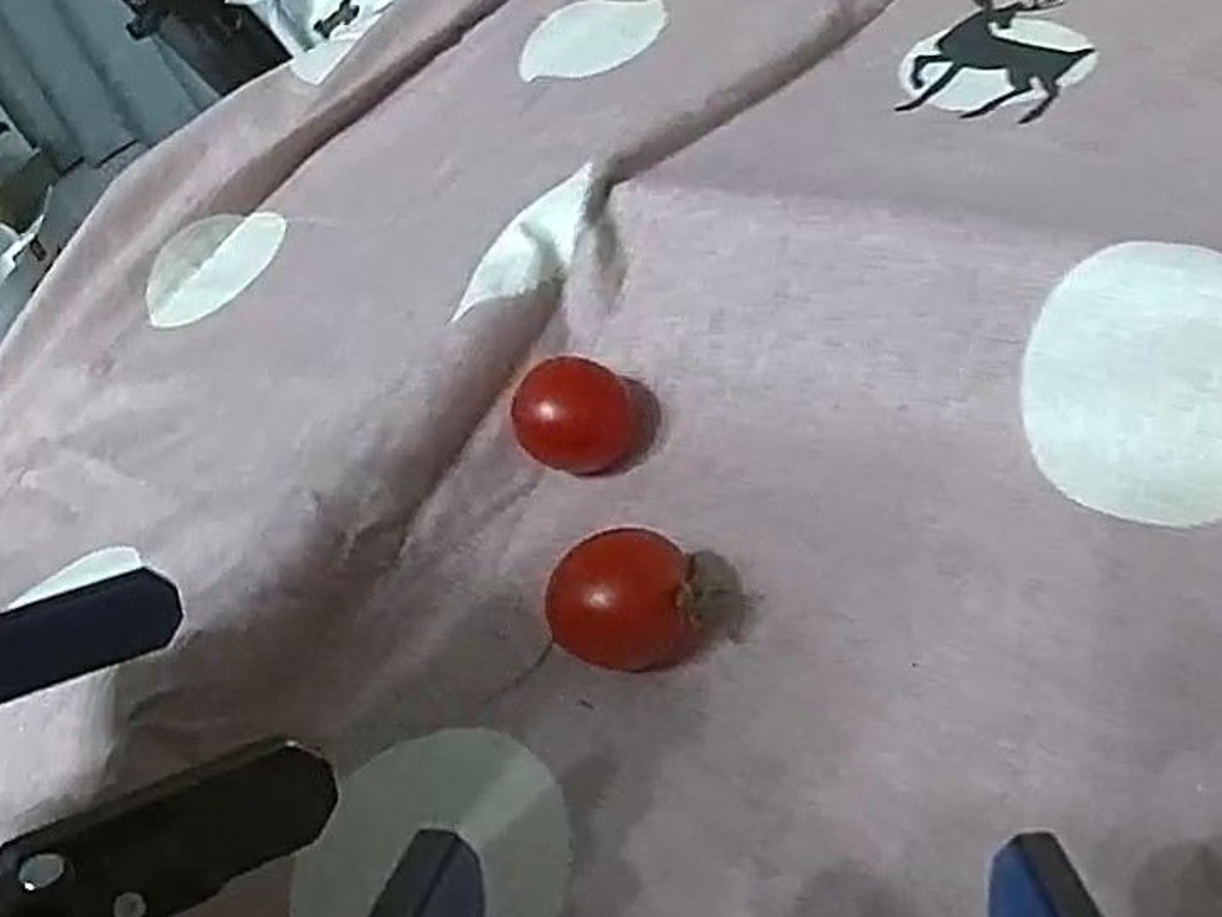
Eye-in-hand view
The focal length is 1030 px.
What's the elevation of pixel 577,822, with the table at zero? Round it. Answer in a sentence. Its height is 0 centimeters.
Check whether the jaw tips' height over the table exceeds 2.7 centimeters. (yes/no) Yes
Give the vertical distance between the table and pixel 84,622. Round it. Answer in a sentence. Its height is 6 centimeters.
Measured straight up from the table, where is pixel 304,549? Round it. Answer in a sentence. Its height is 3 centimeters.
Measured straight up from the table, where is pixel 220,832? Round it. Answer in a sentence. It's 8 centimeters up.
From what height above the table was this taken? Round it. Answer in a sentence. The camera is at 18 centimeters.
